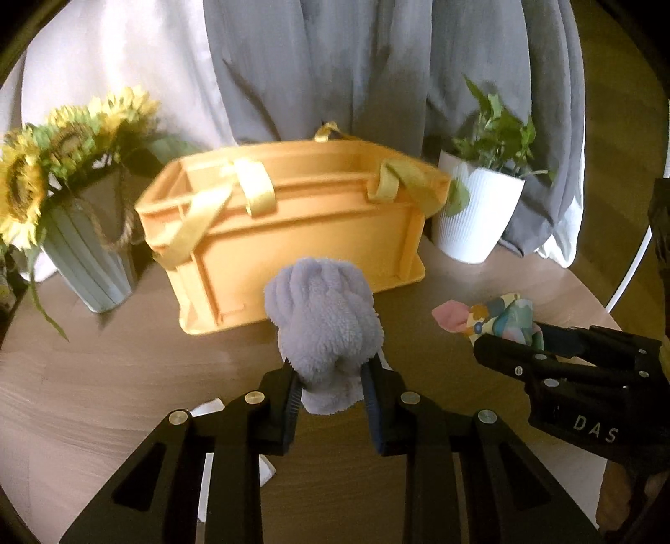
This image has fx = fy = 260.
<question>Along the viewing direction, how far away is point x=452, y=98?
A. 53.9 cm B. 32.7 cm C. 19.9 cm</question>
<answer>B</answer>
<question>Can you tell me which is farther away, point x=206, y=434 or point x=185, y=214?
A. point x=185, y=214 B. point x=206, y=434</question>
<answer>A</answer>
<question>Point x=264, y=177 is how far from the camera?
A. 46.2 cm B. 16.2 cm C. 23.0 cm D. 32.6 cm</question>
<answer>B</answer>
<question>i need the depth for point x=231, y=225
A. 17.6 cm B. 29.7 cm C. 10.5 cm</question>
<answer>A</answer>
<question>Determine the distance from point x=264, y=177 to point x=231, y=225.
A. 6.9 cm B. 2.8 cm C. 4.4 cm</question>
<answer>C</answer>
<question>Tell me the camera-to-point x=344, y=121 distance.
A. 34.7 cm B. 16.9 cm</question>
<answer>A</answer>
